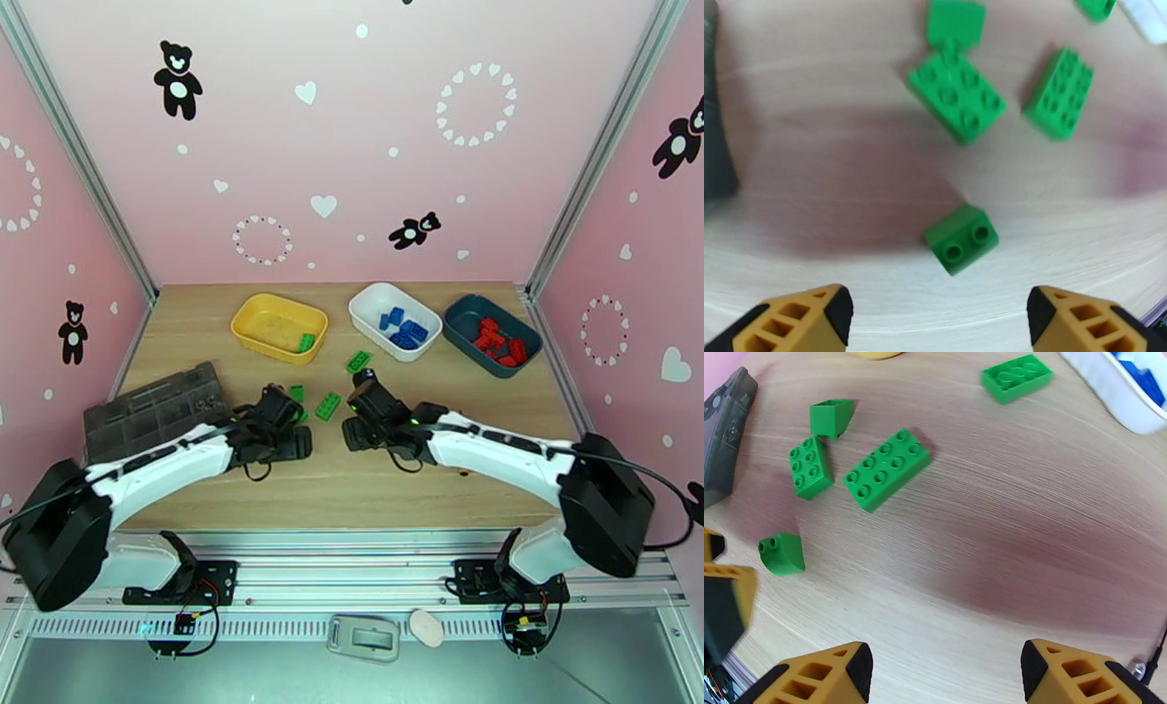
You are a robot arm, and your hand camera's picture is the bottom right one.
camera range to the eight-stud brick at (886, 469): 17 centimetres
